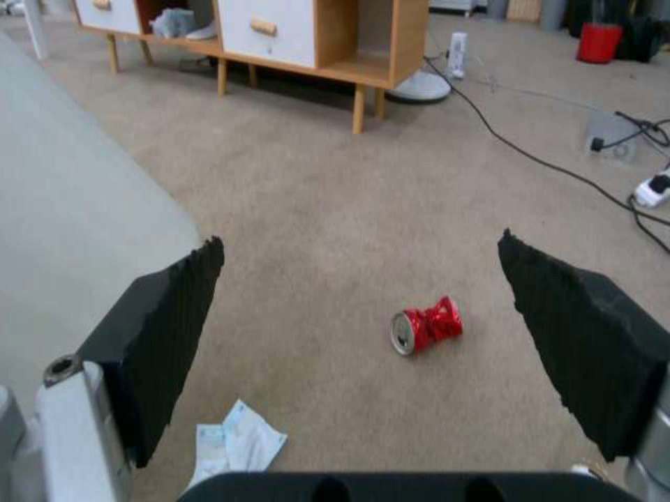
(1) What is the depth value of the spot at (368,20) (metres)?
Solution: 1.37 m
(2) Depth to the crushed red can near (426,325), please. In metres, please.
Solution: 0.57 m
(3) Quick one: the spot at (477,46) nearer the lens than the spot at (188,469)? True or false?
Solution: false
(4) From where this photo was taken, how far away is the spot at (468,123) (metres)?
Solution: 1.36 m
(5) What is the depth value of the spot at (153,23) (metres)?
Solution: 1.59 m
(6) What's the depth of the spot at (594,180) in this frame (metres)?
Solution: 1.02 m
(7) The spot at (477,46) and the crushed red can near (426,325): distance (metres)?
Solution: 2.37 m
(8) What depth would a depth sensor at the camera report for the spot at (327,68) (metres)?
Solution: 1.23 m
